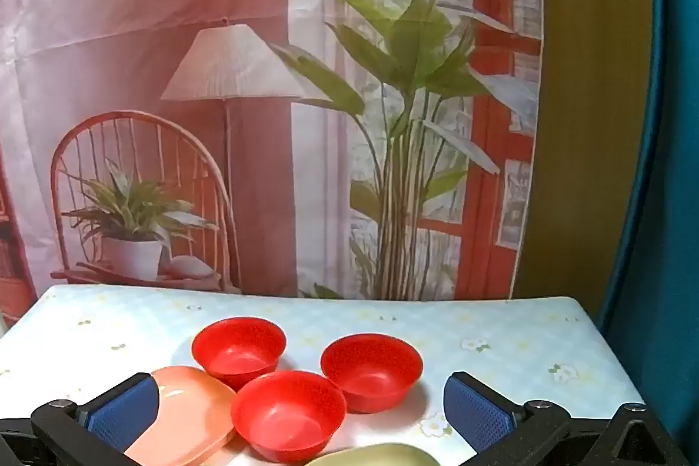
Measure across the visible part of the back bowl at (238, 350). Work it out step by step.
Physical size ~ 11.1 cm
Edge pixels: (203, 368), (279, 327)
Apparent size = sqrt((279 - 203)**2 + (368 - 327)**2) = 86 px
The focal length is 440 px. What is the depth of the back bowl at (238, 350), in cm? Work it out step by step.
Depth = focal length * physical size / apparent size = 440 * 11.1 / 86 = 56.8 cm
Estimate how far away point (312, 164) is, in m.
0.703
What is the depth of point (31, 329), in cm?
65.1
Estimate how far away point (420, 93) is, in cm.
61.5
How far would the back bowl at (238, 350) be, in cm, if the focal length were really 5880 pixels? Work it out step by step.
Depth = focal length * physical size / apparent size = 5880 * 11.1 / 86 = 758.9 cm
